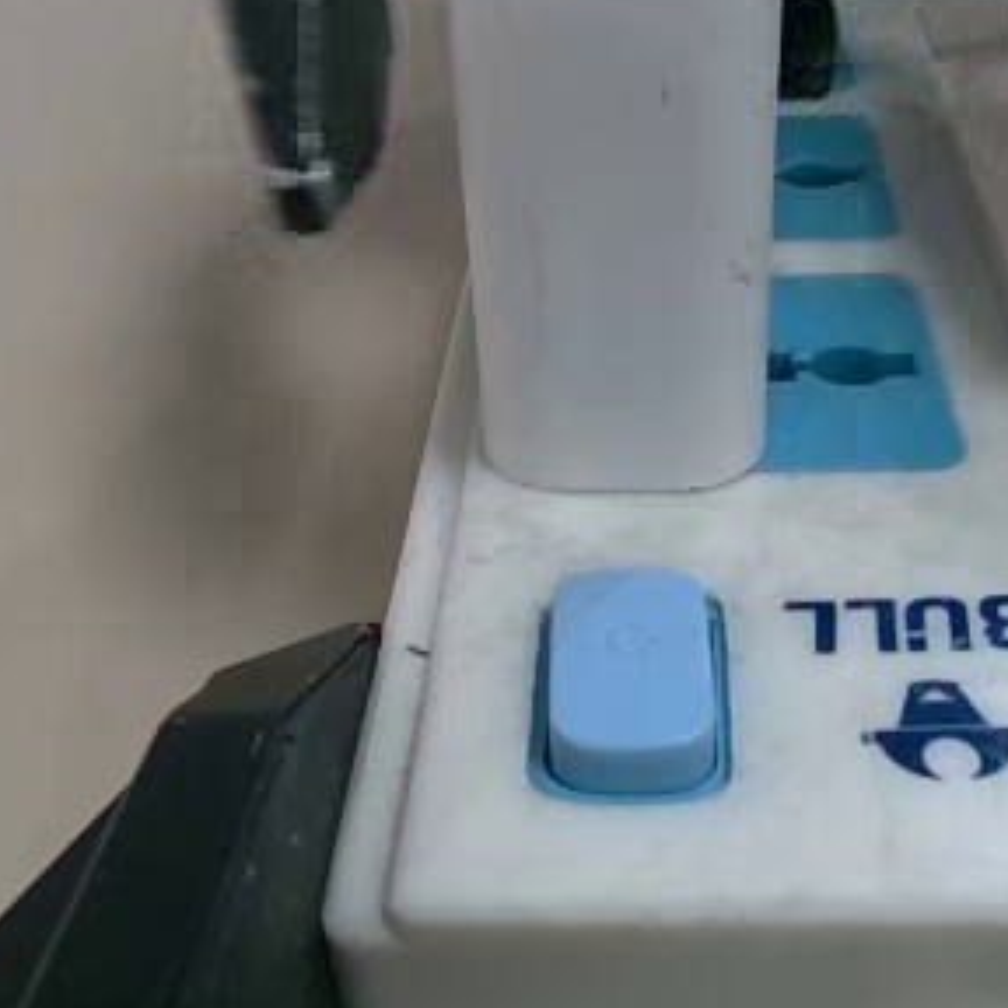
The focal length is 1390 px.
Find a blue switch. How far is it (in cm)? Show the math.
Pixel: (624, 680)
Edges: (537, 684), (726, 684)
Size in pixels = 726 - 537 = 189 px
Physical size ~ 1.2 cm
Depth = focal length * physical size / size in pixels = 1390 * 1.2 / 189 = 8.8 cm
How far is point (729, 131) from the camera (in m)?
0.09
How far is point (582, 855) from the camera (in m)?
0.08
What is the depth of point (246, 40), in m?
0.10
